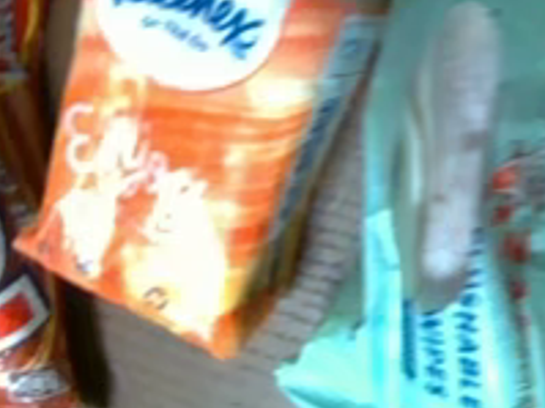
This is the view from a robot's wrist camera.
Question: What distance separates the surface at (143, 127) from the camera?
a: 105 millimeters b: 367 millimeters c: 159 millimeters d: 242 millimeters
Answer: c

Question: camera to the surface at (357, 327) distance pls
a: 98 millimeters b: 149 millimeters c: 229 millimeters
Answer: b

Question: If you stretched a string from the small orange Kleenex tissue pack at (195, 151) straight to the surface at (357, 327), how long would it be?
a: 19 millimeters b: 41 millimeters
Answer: b

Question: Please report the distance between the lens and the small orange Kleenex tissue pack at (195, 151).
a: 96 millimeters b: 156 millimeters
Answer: b

